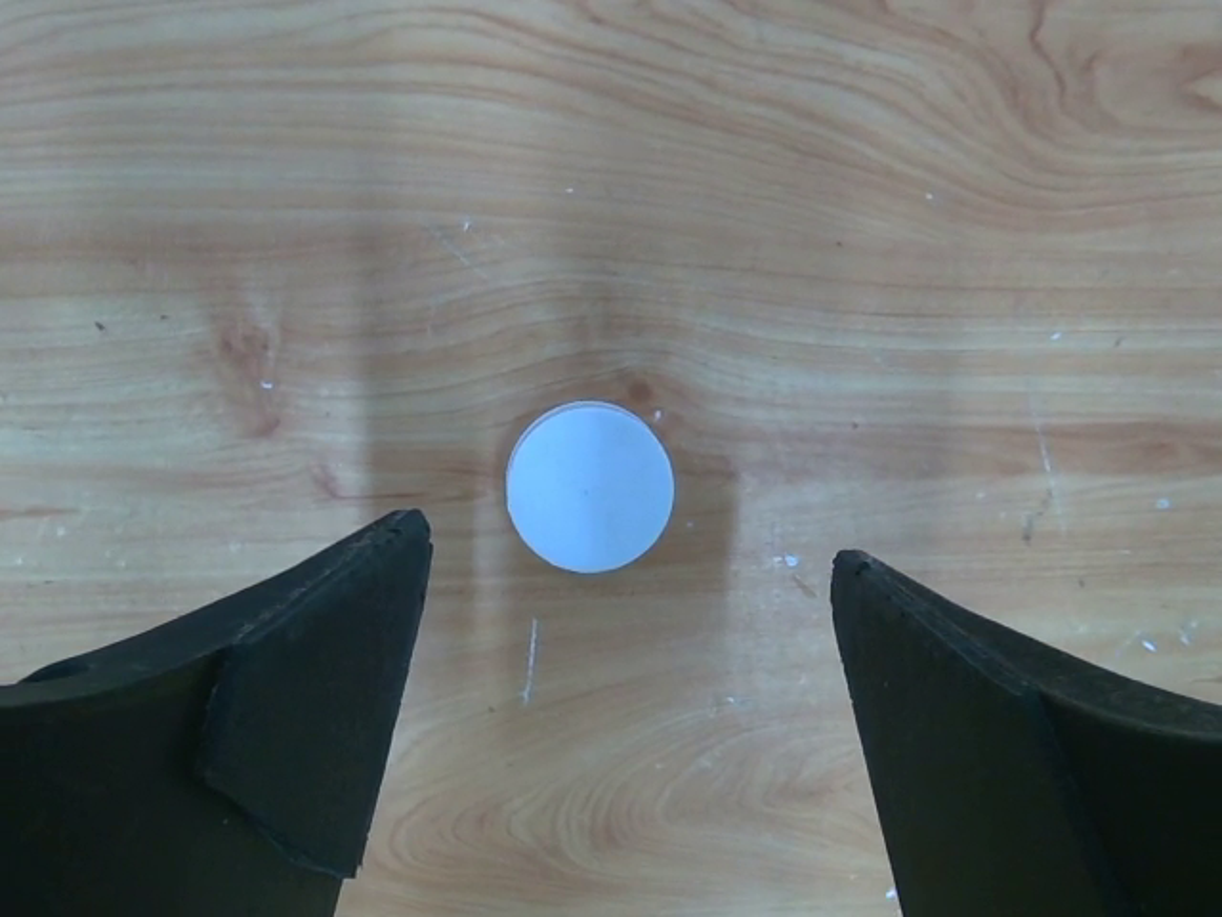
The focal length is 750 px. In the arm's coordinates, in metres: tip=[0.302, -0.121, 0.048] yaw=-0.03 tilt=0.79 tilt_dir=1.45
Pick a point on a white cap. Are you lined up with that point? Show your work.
White cap: at (592, 476)
Where the gripper would land if it went straight down: (609, 534)
Offset right in the image ≈ -0.004 m
Offset up in the image ≈ 0.013 m
Image right, in the arm's axes = (cos(yaw), sin(yaw)) = (cos(-0.03), sin(-0.03)) = (1.000, -0.030)
Image up, in the arm's axes = (-sin(yaw), cos(yaw)) = (0.030, 1.000)
Move = offset right × image right + offset up × image up = -0.004 × (1.000, -0.030) + 0.013 × (0.030, 1.000) = (-0.004, 0.013) m
Target = tip + move = (0.302, -0.121) + (-0.004, 0.013) = (0.298, -0.108) m
Distance to move = √((-0.004)² + 0.013²) = 0.014 m
Lined up (within 0.02 m)? 0.014 < 0.02, so yes
